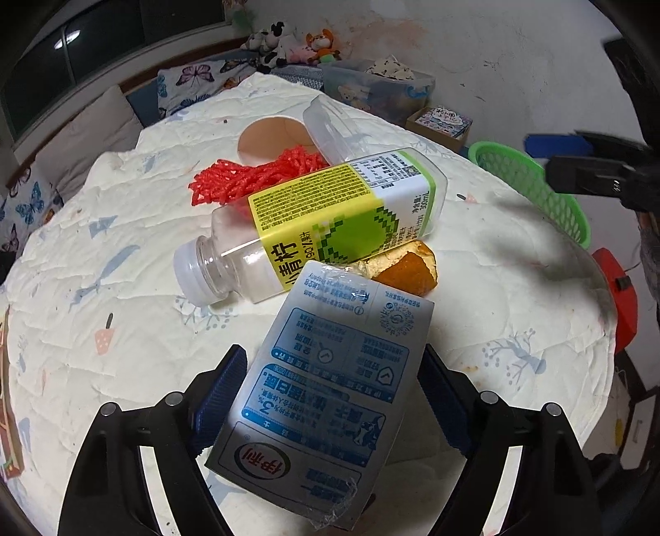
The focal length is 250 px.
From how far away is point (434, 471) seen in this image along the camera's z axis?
3.90 inches

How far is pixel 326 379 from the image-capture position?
9.1cm

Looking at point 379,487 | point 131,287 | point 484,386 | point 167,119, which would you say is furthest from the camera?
point 167,119

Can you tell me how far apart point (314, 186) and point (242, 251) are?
49 millimetres

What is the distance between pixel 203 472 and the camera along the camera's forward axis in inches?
3.84

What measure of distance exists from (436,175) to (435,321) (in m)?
0.088

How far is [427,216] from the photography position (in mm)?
142

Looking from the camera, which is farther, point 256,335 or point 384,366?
point 256,335

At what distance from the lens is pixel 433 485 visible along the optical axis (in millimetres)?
94

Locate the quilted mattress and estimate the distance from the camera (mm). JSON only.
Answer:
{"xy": [495, 297], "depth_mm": 154}

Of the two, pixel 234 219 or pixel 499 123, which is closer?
pixel 234 219

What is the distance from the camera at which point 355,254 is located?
14.5 centimetres

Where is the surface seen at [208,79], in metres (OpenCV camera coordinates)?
(-0.649, -1.075, 0.923)

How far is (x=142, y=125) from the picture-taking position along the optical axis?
0.885m

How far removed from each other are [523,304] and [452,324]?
70mm

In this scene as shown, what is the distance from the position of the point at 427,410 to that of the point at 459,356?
39 mm

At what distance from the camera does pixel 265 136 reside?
17.5 cm

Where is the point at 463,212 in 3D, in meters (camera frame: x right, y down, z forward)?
(0.121, -0.061, 0.200)
